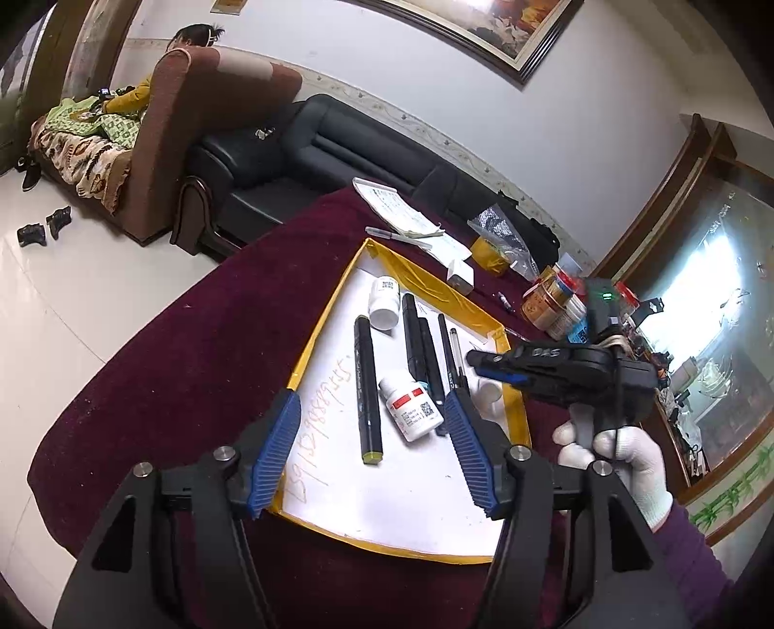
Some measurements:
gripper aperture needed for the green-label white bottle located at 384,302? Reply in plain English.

Around 3.2 cm, I'd say.

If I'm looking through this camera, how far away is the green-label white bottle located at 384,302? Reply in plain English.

That's 30.0 cm.

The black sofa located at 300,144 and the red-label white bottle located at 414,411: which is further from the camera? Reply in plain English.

Looks like the black sofa.

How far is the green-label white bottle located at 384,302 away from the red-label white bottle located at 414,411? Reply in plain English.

Around 12.2 cm, point to point.

